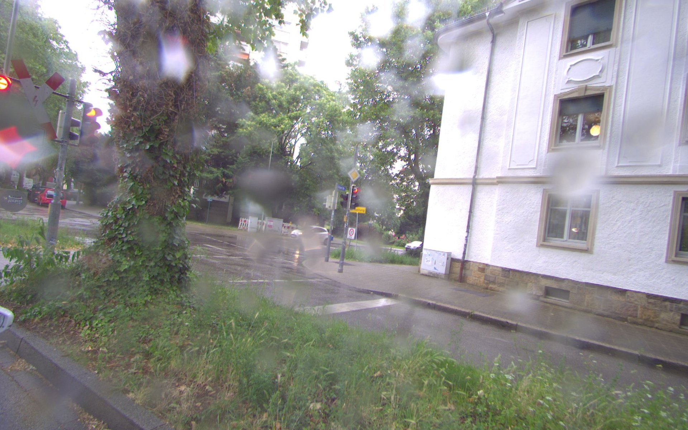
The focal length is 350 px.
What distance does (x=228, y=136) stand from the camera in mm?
32679

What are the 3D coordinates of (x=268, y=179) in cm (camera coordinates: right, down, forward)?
(-717, -402, 3277)

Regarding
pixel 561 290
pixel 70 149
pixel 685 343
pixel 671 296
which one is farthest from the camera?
pixel 561 290

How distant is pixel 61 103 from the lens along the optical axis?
6.64 metres

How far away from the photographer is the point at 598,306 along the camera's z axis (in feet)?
32.9

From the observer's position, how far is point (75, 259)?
24.9 feet

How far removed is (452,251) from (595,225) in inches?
192

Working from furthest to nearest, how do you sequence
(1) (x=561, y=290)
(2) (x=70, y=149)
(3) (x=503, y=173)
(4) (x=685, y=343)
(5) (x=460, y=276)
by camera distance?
(5) (x=460, y=276)
(3) (x=503, y=173)
(1) (x=561, y=290)
(4) (x=685, y=343)
(2) (x=70, y=149)

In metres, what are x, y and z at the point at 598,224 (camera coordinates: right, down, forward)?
(7.39, 0.00, 10.32)

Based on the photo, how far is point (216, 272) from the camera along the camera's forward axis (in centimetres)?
915

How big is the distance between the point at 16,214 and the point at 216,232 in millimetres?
18388

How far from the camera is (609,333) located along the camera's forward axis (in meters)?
7.93

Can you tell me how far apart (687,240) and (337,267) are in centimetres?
1085

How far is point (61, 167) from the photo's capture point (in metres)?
6.84

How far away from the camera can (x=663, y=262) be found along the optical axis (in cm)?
922

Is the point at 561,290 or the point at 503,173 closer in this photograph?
the point at 561,290

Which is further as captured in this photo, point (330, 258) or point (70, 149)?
point (330, 258)

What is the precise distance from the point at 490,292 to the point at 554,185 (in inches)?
154

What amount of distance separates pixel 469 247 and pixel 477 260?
1.87 feet

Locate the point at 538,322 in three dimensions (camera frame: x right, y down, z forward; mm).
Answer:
(4415, 2158, 8102)

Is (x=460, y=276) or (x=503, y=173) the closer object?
(x=503, y=173)

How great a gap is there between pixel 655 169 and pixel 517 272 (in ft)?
14.9

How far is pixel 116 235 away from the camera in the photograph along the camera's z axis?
4.15 metres
